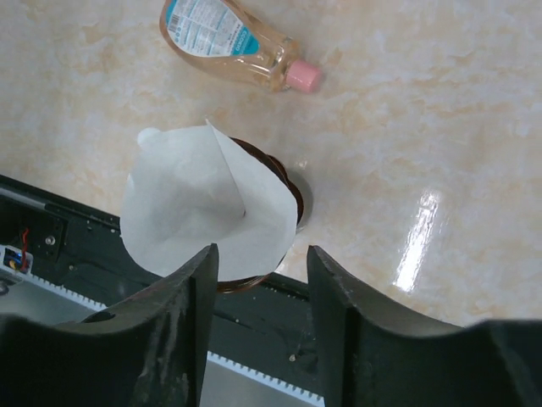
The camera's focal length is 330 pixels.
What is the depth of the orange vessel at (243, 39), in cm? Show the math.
True size ~ 7.5 cm
Opposite edges: (227, 78), (253, 16)
Size in the image = sqrt((253 - 227)**2 + (78 - 16)**2) = 67 px
Depth = focal length * true size / size in the image = 330 * 7.5 / 67 = 36.9 cm
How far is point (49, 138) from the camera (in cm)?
50.2
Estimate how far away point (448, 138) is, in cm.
37.4
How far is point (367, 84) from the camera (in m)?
0.391
